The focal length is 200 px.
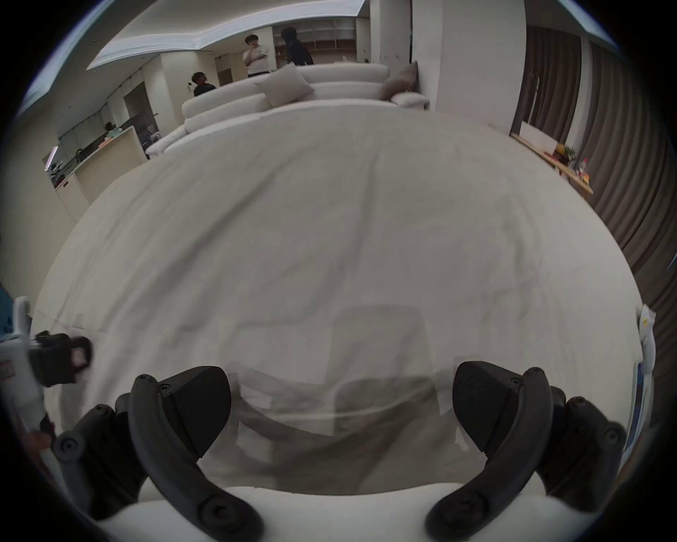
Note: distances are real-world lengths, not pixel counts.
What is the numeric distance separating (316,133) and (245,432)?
1.282ft

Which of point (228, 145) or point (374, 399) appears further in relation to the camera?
point (228, 145)

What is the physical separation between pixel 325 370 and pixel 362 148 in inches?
10.51

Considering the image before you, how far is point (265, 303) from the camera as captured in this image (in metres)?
0.11

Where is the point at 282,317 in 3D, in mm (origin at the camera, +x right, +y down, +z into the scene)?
(-30, 25, 105)

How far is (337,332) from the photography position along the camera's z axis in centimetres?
9.8

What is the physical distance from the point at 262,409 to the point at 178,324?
0.258 ft

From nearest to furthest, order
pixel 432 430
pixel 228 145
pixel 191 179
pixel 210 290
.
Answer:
1. pixel 432 430
2. pixel 210 290
3. pixel 191 179
4. pixel 228 145

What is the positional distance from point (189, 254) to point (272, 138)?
28.2 cm

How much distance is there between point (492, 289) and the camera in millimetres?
107

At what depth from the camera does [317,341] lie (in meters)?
0.10

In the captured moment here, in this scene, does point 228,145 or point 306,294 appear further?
point 228,145

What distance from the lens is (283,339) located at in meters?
0.10

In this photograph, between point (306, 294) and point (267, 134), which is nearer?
point (306, 294)

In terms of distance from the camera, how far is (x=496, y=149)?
0.954 feet

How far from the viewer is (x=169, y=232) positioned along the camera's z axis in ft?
0.51

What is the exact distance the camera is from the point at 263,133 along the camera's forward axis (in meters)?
0.34

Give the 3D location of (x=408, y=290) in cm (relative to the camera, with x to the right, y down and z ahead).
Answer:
(4.1, 1.1, 11.1)

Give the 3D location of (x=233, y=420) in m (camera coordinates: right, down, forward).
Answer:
(-0.050, 0.071, 0.070)

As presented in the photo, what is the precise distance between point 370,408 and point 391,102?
6.183 ft

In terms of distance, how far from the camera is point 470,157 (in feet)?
0.79

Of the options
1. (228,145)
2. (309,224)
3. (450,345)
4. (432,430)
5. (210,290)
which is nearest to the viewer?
(432,430)

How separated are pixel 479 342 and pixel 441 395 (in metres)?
0.04
